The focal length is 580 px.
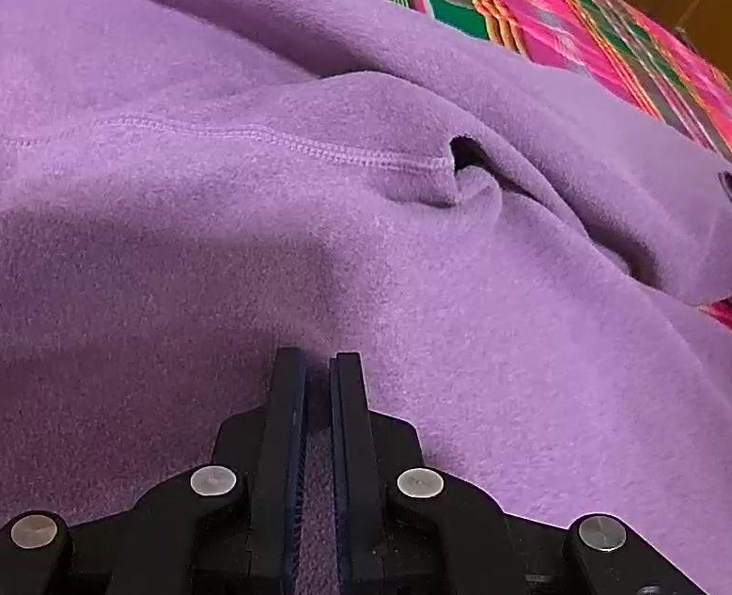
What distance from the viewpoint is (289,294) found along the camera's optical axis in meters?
0.137

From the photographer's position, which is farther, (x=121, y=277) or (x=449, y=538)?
(x=121, y=277)

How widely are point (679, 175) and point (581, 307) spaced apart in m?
0.155

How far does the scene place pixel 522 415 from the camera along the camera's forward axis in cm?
15.0

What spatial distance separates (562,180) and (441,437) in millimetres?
104

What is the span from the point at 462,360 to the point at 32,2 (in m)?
0.178

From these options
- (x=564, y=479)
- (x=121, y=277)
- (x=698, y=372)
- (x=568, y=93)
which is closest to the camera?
(x=121, y=277)

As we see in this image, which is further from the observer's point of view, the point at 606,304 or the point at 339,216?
the point at 606,304

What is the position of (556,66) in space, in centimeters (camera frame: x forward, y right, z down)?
(31.9, 11.8, -13.6)

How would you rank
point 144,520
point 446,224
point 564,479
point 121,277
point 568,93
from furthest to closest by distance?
1. point 568,93
2. point 446,224
3. point 564,479
4. point 121,277
5. point 144,520

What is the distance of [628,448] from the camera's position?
0.530 feet

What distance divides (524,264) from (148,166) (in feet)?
0.379

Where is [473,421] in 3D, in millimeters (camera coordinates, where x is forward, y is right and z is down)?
(142, 27, 31)

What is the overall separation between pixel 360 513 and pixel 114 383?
60 millimetres

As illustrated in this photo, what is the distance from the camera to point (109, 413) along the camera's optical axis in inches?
4.21

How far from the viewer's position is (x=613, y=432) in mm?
162

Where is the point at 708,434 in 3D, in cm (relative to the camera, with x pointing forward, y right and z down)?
(18.3, 12.6, 5.4)

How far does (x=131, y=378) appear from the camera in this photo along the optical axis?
11.2 centimetres

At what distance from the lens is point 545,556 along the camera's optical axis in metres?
0.074

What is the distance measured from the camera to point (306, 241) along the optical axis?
14.5cm

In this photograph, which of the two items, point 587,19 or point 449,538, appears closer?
point 449,538

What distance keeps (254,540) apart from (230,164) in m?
0.102

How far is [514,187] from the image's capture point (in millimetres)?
186
